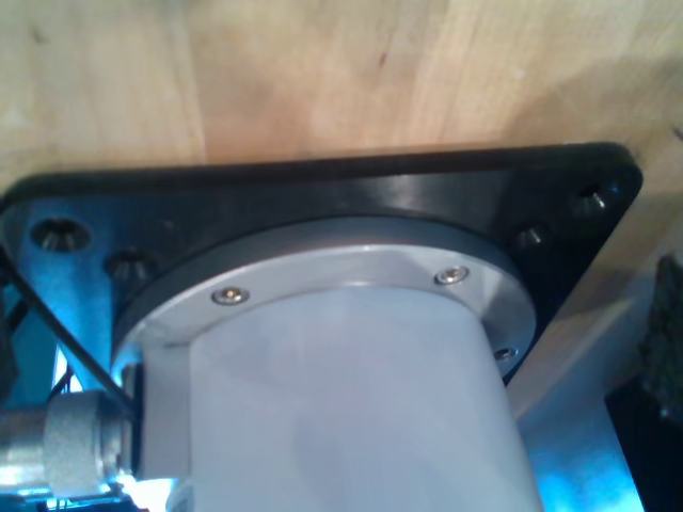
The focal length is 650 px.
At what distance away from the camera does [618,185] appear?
5.81 inches

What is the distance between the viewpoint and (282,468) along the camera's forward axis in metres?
0.130

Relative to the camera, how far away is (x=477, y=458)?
0.448 feet

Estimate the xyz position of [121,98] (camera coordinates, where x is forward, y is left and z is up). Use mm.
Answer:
(114, 38, 28)

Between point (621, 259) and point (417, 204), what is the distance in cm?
7.9

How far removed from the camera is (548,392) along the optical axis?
0.876ft

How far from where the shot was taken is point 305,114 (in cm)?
12.3

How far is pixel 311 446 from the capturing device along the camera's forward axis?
13.1cm

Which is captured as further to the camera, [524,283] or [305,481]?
[524,283]

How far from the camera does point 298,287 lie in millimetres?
145

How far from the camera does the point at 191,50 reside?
108mm

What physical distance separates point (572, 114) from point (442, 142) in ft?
0.090

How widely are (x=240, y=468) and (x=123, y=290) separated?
49mm

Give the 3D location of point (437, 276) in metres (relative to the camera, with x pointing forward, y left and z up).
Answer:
(0.150, -0.023, -0.004)

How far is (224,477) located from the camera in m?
0.134

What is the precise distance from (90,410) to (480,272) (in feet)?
0.312

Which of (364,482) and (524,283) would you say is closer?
(364,482)

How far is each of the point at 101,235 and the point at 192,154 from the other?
26 mm

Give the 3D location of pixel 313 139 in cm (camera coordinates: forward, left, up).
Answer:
(12.9, 0.5, 2.4)

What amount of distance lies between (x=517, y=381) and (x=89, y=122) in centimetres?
19.0
